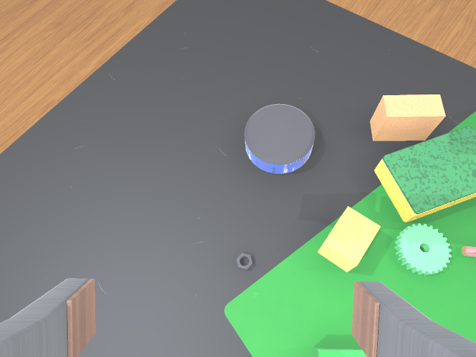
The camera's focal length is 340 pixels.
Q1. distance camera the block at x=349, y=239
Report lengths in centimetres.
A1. 33.6 centimetres

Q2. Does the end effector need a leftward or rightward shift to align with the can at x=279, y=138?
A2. right

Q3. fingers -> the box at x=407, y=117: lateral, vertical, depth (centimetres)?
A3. right 20.2 centimetres, up 9.7 centimetres and forward 25.4 centimetres

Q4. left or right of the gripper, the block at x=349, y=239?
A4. right

